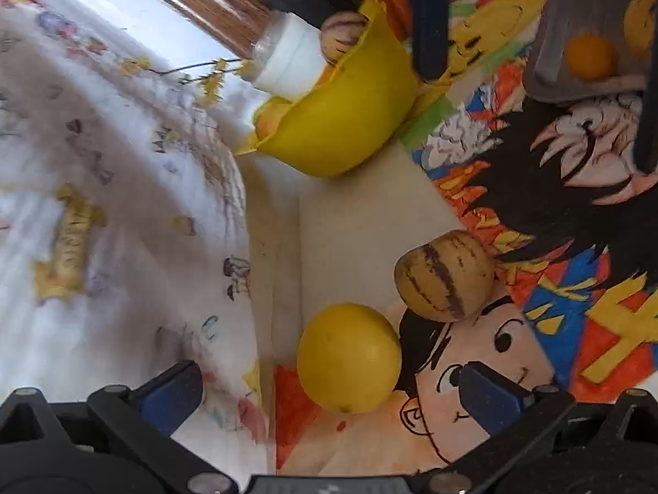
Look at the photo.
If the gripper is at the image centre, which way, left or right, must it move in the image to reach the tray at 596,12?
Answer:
right
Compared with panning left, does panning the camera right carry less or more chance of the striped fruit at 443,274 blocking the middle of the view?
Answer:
more
